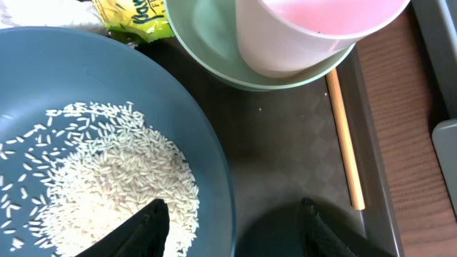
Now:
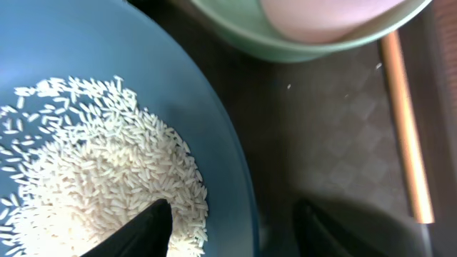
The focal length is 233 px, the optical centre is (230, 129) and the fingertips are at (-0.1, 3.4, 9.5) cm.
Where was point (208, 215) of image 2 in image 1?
[199, 207]
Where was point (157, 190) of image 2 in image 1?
[160, 188]
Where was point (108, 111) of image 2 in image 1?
[121, 128]
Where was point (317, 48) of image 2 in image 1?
[274, 87]
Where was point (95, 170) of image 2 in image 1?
[111, 173]
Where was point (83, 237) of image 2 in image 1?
[101, 226]
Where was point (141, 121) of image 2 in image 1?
[147, 136]
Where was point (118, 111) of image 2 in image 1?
[128, 128]
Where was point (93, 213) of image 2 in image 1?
[111, 207]
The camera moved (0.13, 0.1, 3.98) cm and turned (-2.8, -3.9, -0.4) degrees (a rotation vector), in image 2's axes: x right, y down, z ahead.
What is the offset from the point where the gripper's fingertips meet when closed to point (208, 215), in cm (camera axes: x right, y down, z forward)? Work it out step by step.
Match in image 1: (199, 207)
Lens distortion: small
With the camera's turn undone = (199, 207) rotated by (2.8, 3.9, 0.4) degrees = (215, 194)
Shift in y = 194 - 215 = -21 px
Pixels from centre = 194 - 129 = 65 px
Depth = (focal length × move down - pixels from centre × move ahead) / shift = (233 × 0.1 - 65 × 3.98) / (-21) = (23.3 - 258.7) / (-21) = -235.4 / (-21) = 11.2 cm
Right of the camera = (x - centre x) × depth / focal length = (208 - 230) × 11.2 / 233 = -1.1 cm
Down from the camera = (y - centre y) × depth / focal length = (215 - 129) × 11.2 / 233 = 4.1 cm
From the fingertips = (right, down, depth) - fingertips = (-1.1, 4.1, 11.2) - (-0.1, 3.4, 9.5) = (-1.0, 0.7, 1.7) cm
If I closed now, would that point be between the fingertips? maybe
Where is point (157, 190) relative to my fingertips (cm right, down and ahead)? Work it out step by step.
Match in image 1: (160, 188)
Lens distortion: small
With the camera's turn undone = (160, 188) rotated by (2.8, 3.9, 0.4) degrees = (177, 175)
Shift in x = 177 - 157 = 20 px
Pixels from centre = 177 - 230 = -53 px
Depth = (focal length × move right - pixels from centre × move ahead) / shift = (233 × 0.13 - (-53) × 3.98) / 20 = (30.29 - (-210.94)) / 20 = 241.23 / 20 = 12.1 cm
Right of the camera = (x - centre x) × depth / focal length = (157 - 230) × 12.1 / 233 = -3.8 cm
Down from the camera = (y - centre y) × depth / focal length = (190 - 129) × 12.1 / 233 = 3.2 cm
From the fingertips = (right, down, depth) - fingertips = (-3.8, 3.2, 12.1) - (-0.1, 3.4, 9.5) = (-3.7, -0.2, 2.6) cm
If I closed now, would that point be between the fingertips? no
